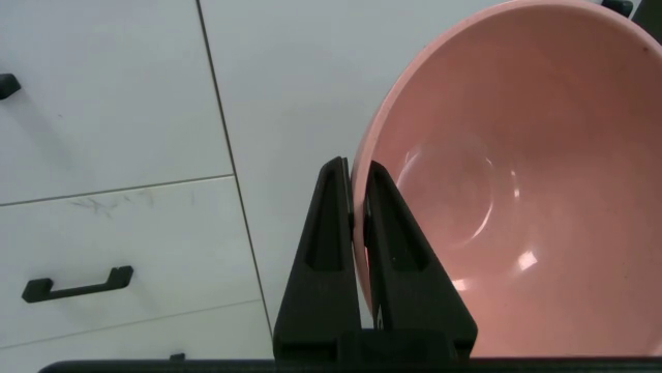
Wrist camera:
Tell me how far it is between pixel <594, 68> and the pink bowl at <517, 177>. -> about 5.8 centimetres
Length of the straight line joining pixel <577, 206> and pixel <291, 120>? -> about 21.4 centimetres
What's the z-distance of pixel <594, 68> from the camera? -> about 12.2 centimetres
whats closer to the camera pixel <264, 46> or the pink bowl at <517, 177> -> the pink bowl at <517, 177>
